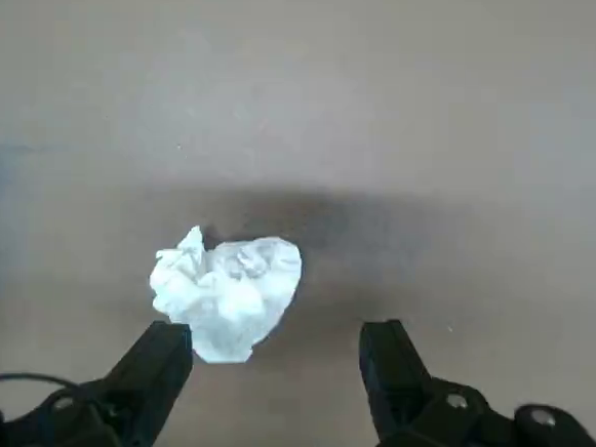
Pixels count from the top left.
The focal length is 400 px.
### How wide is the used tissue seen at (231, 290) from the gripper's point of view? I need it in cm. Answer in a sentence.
To fit around the used tissue seen at (231, 290), the fingers should spread 7.7 cm.

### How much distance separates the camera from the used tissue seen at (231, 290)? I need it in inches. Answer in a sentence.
From where the picture was taken, the used tissue seen at (231, 290) is about 8.8 in away.

